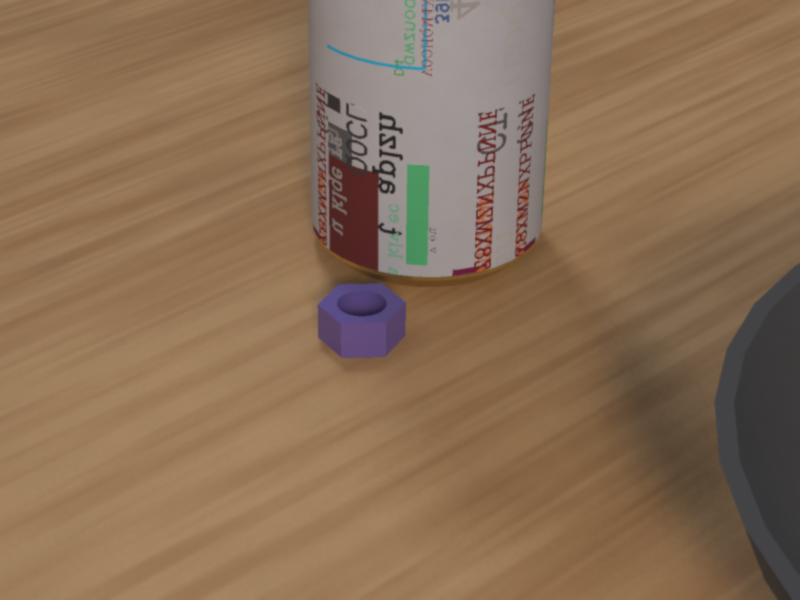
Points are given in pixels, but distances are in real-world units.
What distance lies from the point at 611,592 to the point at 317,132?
0.131 m

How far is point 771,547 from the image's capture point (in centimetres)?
24.5

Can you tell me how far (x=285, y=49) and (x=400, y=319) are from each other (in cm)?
15.9

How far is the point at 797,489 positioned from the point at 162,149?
0.217m

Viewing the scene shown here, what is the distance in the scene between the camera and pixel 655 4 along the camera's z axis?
0.541 metres

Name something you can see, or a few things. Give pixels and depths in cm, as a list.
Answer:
- nut (361, 320): 36.6 cm

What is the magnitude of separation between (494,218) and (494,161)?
1.4 cm

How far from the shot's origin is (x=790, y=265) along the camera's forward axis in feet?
1.328

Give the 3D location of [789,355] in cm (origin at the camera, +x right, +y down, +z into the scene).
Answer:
(6.6, 0.9, 30.3)

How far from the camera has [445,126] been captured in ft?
1.215

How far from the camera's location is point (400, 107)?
1.210 feet

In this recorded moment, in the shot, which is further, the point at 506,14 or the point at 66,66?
the point at 66,66

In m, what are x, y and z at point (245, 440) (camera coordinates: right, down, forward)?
(-0.030, 0.027, 0.344)

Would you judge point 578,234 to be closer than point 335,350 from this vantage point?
No

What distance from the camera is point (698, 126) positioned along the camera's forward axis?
1.533ft

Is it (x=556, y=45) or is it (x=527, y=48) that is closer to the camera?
(x=527, y=48)

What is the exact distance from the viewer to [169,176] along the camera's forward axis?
440 millimetres

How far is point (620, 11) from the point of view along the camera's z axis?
21.09 inches
